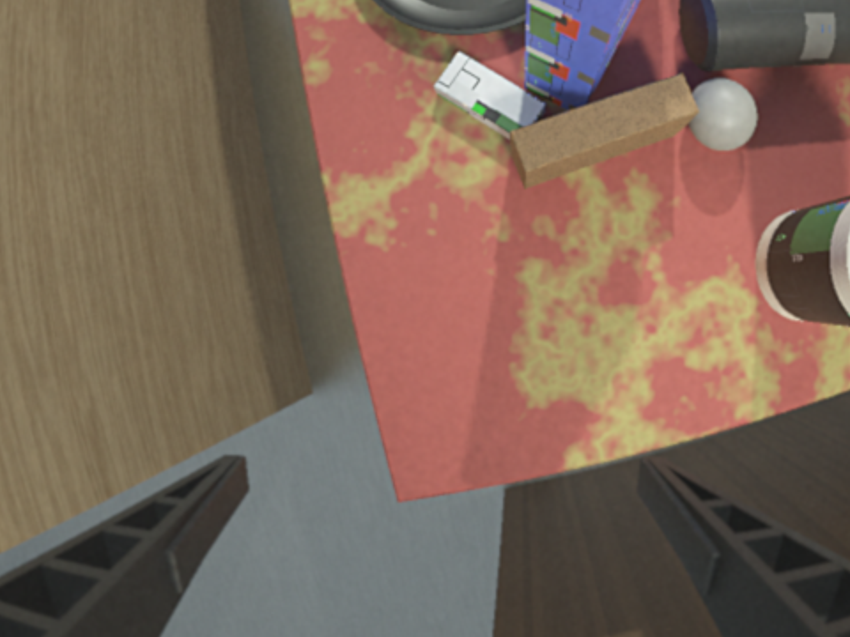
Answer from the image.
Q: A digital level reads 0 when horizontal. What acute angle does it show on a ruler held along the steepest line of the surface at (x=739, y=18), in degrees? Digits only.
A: 18
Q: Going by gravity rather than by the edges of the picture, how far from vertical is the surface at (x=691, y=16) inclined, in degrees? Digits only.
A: 0
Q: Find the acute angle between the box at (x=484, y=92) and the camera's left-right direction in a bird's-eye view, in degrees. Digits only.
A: 34
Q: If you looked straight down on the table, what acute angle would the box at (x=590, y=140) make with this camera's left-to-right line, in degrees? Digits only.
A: 20
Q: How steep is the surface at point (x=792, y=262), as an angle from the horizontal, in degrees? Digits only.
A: 90
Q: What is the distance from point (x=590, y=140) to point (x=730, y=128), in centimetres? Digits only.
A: 8.0
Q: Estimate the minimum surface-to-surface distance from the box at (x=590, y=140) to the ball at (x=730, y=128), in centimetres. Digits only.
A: 0.5
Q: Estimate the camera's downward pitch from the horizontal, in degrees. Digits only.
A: 81
